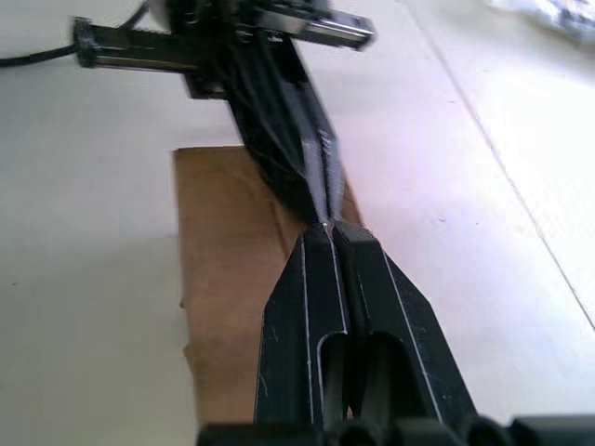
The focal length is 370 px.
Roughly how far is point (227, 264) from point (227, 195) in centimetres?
2.6

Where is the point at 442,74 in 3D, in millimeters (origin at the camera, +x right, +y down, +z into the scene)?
(121, -124, 301)

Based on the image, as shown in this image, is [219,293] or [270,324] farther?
[219,293]

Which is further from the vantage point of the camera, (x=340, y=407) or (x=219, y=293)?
(x=219, y=293)

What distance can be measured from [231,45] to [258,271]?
3.22 inches

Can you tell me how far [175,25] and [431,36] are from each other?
272 mm

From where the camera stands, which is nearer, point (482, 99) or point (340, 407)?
point (340, 407)

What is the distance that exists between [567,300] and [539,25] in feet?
1.05

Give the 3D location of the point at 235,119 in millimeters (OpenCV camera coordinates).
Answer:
(-23, -38, 133)

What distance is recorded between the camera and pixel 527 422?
0.160 feet

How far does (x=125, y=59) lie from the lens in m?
0.12

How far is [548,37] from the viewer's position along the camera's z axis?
0.37 meters

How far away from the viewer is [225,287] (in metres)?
0.11

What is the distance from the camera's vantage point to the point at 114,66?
12.0cm

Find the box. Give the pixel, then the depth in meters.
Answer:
[224, 280], 0.111 meters

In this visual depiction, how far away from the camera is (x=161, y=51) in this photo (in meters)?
0.13

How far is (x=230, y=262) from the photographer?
0.11 m

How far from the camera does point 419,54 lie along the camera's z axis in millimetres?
307
